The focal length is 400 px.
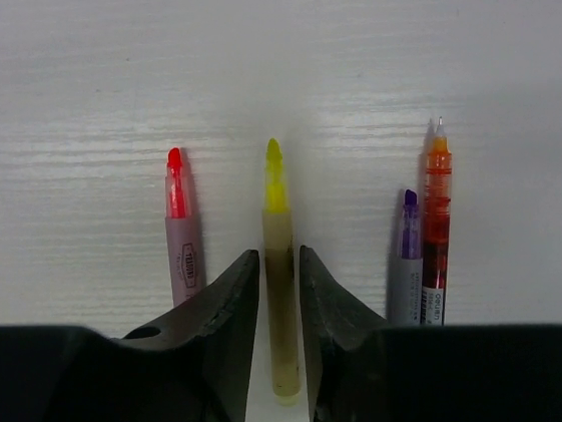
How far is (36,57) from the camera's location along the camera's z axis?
148 mm

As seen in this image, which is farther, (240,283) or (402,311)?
(402,311)

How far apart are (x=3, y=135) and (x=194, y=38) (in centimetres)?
8.2

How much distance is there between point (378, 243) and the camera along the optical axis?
157 mm

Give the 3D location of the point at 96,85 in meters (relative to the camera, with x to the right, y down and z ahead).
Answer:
(-0.069, -0.047, 0.149)

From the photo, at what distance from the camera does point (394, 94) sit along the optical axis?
0.15 m

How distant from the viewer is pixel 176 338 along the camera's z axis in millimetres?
72

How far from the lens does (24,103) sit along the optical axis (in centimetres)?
15.0

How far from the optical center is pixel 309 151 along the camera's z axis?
153 mm

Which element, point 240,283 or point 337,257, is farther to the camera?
point 337,257

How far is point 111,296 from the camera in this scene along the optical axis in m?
0.16

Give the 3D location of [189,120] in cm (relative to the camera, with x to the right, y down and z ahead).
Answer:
(-3.5, -3.4, 15.1)

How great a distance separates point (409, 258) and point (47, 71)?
0.15 meters

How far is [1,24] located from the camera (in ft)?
0.48

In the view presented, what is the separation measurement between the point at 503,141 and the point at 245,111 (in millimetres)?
101

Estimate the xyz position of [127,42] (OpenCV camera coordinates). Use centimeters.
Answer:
(-5.7, -6.3, 14.7)

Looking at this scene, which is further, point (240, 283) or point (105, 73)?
point (105, 73)

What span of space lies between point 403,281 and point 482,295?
0.122 ft

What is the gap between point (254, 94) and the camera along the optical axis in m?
0.15

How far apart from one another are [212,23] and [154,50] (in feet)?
0.08

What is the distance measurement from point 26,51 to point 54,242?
0.238 ft
